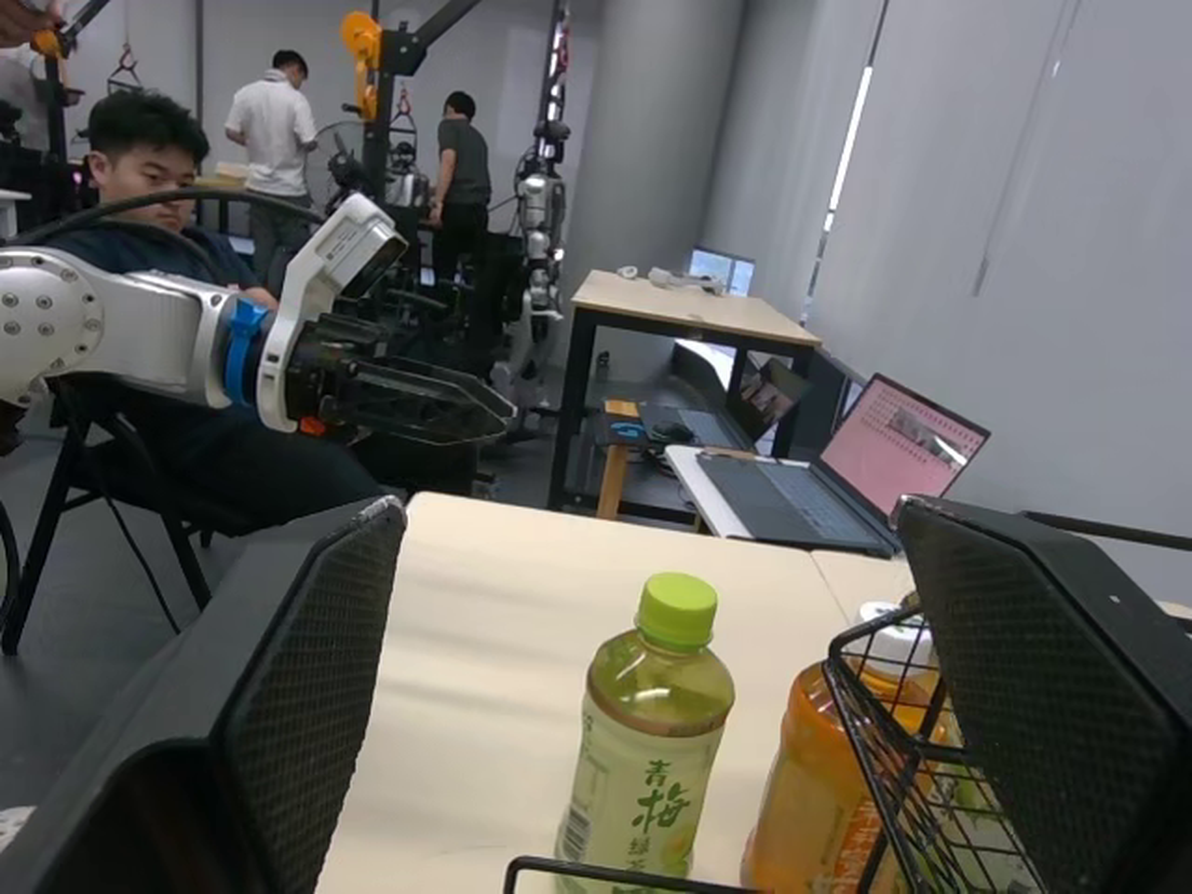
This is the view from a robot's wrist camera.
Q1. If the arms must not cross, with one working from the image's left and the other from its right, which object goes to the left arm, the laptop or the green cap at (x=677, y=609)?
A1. The green cap.

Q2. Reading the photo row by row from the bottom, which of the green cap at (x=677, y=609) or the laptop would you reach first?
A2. The green cap.

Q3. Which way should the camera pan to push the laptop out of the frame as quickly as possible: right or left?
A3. Left.

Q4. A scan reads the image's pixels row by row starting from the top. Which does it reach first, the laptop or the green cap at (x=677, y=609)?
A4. The laptop.

